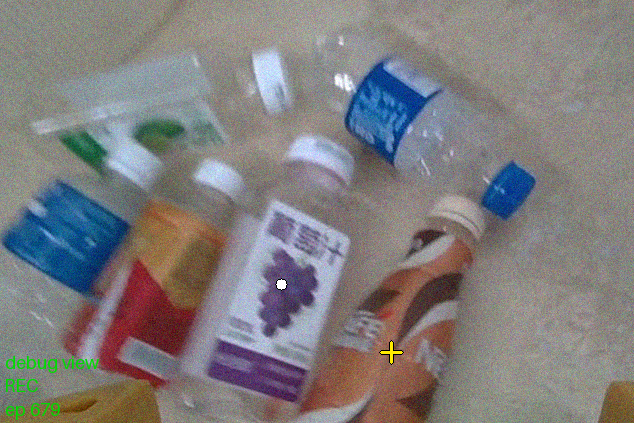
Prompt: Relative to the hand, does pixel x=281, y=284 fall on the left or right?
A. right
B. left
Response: B

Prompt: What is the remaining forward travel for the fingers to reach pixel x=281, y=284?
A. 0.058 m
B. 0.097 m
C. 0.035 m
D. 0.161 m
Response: D

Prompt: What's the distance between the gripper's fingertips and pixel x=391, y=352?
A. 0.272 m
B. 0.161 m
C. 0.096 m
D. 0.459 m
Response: B

